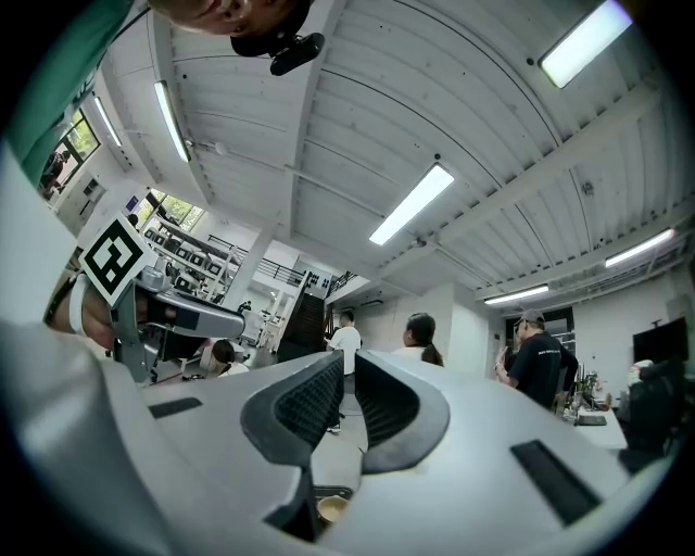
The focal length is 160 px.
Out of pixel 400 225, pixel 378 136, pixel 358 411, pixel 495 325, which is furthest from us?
pixel 495 325

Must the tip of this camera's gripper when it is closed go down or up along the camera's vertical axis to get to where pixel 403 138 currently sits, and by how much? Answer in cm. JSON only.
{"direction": "up", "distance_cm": 125.3}

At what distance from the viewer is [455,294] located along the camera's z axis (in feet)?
9.694

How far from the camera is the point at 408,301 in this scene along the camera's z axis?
4.150 m

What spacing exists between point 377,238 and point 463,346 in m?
2.710

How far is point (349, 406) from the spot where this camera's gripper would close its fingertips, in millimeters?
3440

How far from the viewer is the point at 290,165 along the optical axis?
5.113 feet

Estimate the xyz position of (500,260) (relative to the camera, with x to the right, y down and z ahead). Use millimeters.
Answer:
(2422, -189, 2129)

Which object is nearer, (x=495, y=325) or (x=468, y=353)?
(x=468, y=353)

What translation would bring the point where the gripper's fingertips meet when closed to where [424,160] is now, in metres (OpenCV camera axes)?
(0.707, -1.123, 1.217)

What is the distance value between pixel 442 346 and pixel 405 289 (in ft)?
4.969

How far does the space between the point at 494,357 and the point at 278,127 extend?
19.048 ft

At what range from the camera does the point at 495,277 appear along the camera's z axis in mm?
2545

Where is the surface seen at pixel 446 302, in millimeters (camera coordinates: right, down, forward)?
(1929, 620, 3009)

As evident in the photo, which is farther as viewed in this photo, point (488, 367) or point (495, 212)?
point (488, 367)

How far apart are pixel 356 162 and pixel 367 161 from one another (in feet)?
0.389

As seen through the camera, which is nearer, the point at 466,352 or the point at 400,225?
the point at 400,225

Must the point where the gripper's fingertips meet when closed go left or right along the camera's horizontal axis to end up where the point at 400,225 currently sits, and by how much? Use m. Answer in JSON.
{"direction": "right", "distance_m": 0.520}

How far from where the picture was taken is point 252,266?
2.708 metres

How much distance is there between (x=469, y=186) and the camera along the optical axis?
137.4 centimetres

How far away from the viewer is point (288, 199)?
6.845ft

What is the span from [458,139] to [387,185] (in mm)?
878

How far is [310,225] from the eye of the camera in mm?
2881

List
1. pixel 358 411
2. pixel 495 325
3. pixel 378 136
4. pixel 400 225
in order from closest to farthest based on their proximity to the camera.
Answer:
pixel 378 136
pixel 400 225
pixel 358 411
pixel 495 325

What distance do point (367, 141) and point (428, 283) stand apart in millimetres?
3063

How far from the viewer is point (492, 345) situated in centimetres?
300.4

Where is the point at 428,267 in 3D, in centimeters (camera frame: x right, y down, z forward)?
(145.7, -7.6, 292.7)
